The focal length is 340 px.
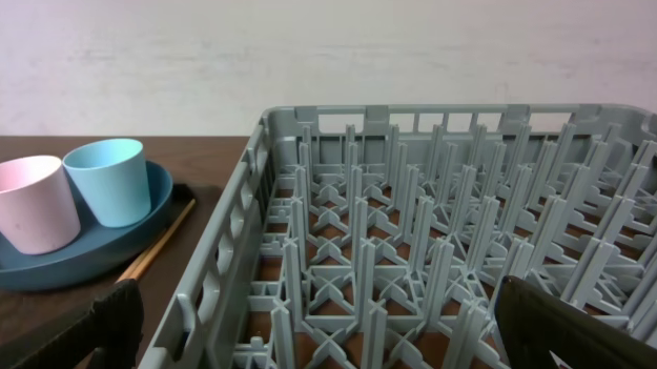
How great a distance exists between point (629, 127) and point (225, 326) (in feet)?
1.706

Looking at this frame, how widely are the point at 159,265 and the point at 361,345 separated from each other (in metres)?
0.211

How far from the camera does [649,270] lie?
27.6 centimetres

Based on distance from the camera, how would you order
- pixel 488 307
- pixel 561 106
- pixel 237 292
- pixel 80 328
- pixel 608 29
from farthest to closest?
pixel 608 29 → pixel 561 106 → pixel 488 307 → pixel 237 292 → pixel 80 328

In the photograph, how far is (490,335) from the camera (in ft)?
0.876

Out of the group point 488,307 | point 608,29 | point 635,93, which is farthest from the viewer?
point 635,93

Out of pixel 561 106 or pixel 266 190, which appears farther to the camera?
pixel 561 106

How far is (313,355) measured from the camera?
0.249 metres

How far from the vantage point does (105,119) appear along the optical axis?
61.1 centimetres

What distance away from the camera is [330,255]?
1.151 ft

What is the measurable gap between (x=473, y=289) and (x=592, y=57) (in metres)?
0.468

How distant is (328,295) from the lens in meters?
0.302

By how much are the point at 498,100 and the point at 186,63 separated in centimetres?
52.3

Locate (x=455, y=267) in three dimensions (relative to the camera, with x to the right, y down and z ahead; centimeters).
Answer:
(11.8, 7.7, 32.0)

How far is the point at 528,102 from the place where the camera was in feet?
1.871

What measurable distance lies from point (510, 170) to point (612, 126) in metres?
0.140

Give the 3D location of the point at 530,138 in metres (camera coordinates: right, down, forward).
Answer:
(0.270, -0.062, 0.458)

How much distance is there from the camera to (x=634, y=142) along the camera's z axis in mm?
429

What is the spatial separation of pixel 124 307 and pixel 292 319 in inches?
7.86

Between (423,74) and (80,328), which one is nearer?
(80,328)

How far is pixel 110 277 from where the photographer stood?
32.1 centimetres

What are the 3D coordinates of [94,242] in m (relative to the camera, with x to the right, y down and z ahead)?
(-0.253, 0.062, 0.361)

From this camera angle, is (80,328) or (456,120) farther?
(456,120)
